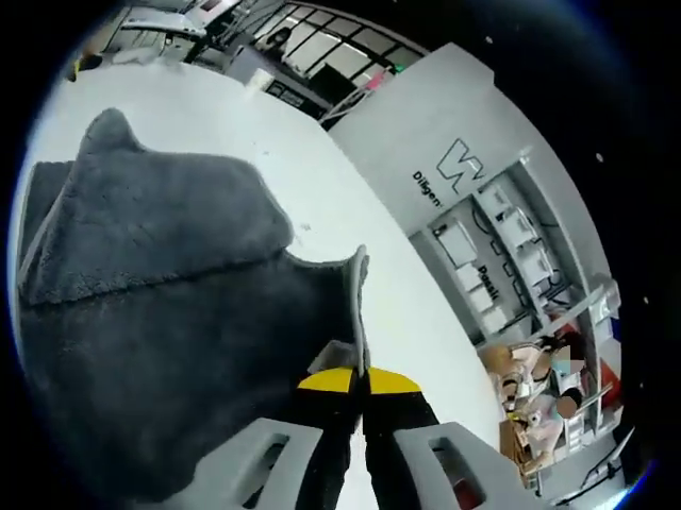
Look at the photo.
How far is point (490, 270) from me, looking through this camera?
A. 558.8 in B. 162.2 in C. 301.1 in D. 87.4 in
D. 87.4 in

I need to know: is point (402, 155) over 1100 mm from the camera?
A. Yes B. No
A. Yes

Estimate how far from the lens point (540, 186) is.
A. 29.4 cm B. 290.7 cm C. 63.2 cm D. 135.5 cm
D. 135.5 cm

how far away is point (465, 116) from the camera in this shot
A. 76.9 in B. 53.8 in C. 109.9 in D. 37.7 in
A. 76.9 in

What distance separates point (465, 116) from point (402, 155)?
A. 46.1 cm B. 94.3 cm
B. 94.3 cm

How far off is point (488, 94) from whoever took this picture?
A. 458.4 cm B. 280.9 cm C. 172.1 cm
C. 172.1 cm

